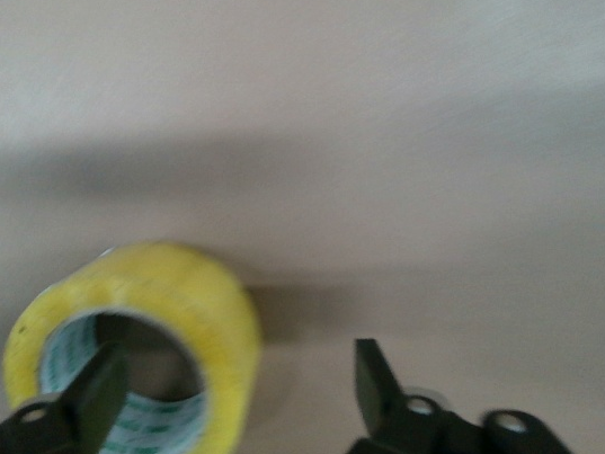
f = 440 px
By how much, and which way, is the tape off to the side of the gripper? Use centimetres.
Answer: left: 2.9
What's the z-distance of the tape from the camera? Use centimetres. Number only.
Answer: 16.3
